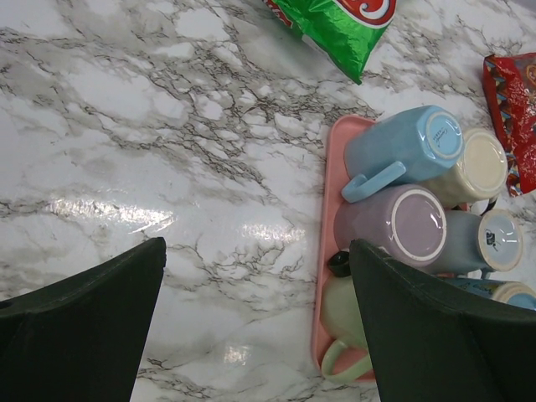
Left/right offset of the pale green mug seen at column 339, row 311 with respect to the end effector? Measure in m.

0.08 to the right

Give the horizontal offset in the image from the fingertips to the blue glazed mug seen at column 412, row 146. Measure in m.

0.14 to the right

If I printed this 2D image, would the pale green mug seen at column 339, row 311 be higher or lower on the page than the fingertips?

lower

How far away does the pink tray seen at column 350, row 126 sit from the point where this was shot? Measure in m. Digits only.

0.41

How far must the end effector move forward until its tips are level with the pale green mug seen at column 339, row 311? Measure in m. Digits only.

0.05

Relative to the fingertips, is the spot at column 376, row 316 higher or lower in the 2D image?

lower

